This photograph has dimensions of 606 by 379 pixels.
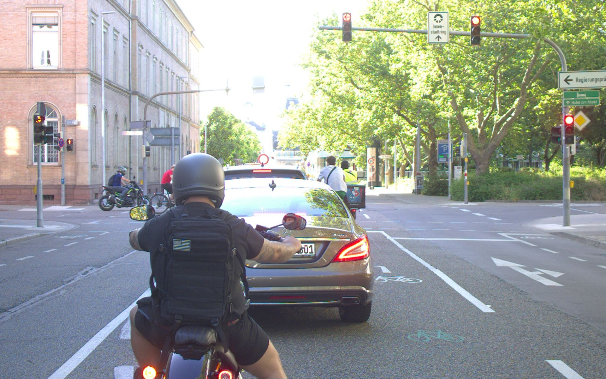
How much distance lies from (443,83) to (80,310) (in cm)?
4594

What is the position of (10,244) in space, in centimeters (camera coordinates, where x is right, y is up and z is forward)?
(-629, -127, 2344)

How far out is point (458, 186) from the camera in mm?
60882

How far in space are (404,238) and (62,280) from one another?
35.7 ft

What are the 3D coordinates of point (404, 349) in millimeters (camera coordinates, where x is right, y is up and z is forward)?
(900, -1416, 9394)

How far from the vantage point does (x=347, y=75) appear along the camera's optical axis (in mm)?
76337

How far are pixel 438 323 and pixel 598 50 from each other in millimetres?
41070

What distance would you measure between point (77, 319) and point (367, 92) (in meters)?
64.9

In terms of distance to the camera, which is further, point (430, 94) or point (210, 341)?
point (430, 94)

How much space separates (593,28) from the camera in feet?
163

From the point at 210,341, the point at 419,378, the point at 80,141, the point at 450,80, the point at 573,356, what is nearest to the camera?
the point at 210,341

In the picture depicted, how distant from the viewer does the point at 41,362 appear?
28.8ft

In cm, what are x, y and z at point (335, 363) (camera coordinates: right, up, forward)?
(27, -141, 863)

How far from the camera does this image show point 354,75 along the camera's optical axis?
7655 cm

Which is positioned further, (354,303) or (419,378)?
(354,303)

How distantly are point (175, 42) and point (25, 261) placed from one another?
57.9 meters

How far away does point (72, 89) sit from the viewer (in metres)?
48.3

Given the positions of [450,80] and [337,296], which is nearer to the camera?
[337,296]

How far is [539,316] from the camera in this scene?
1146 centimetres

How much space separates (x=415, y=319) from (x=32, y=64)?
131ft

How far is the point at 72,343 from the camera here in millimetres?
9785

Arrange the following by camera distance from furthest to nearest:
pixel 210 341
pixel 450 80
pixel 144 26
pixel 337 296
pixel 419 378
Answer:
pixel 144 26 > pixel 450 80 > pixel 337 296 > pixel 419 378 > pixel 210 341

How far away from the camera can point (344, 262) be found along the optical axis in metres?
9.47
